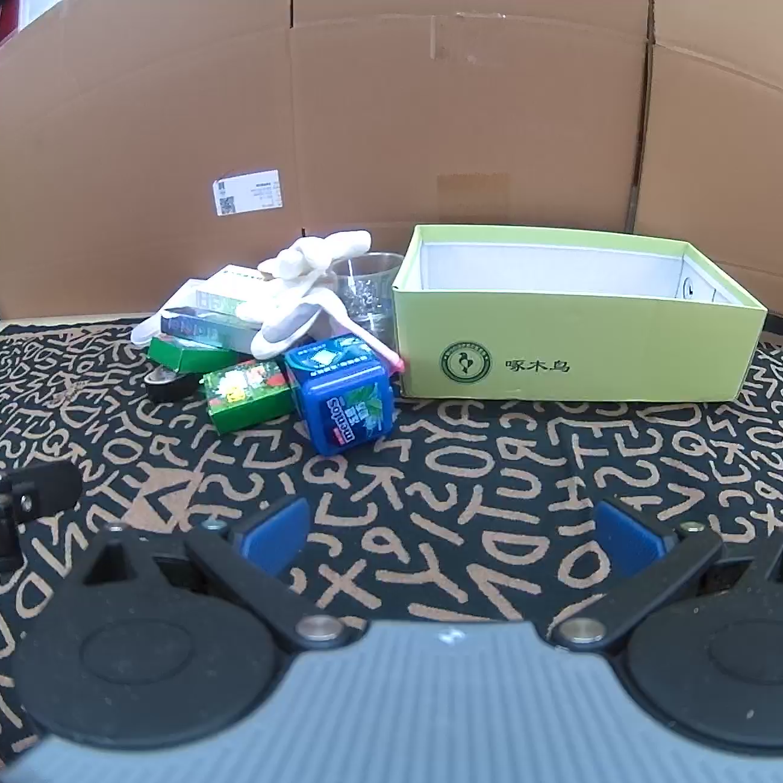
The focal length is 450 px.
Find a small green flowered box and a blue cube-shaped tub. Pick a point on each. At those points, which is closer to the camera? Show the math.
Small green flowered box: at (244, 392), depth ≈ 30.2 cm
Blue cube-shaped tub: at (344, 400), depth ≈ 26.3 cm
Comparison: 26.3 < 30.2
Closer to the camera: blue cube-shaped tub
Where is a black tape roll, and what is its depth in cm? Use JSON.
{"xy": [168, 385], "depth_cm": 31.4}
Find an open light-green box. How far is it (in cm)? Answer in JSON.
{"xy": [576, 361], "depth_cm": 30.9}
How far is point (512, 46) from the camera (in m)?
0.317
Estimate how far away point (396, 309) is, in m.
0.291
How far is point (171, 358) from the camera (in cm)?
31.5
